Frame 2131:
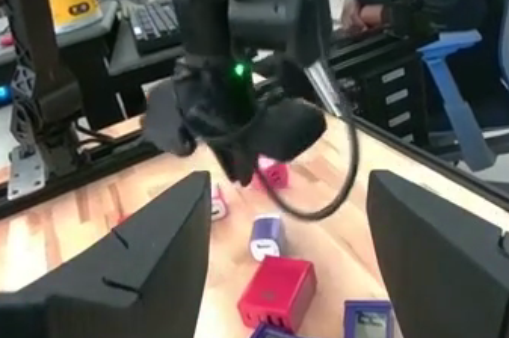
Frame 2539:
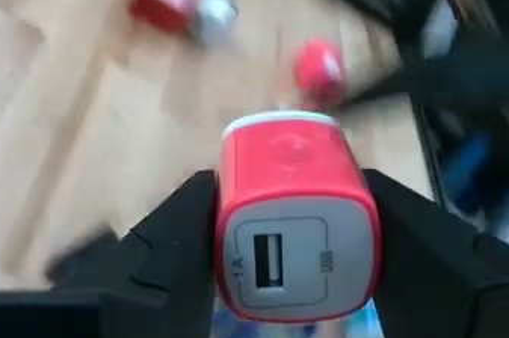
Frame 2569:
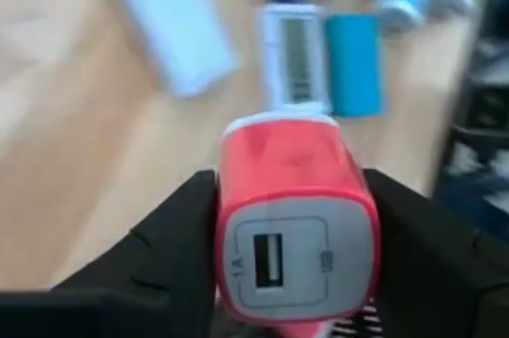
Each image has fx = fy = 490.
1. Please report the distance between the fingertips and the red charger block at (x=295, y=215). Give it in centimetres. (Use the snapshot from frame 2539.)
approximately 2.8 centimeters
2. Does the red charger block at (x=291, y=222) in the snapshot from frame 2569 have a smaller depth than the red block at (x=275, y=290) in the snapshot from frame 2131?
yes
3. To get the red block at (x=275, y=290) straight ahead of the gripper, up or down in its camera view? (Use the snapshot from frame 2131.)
down
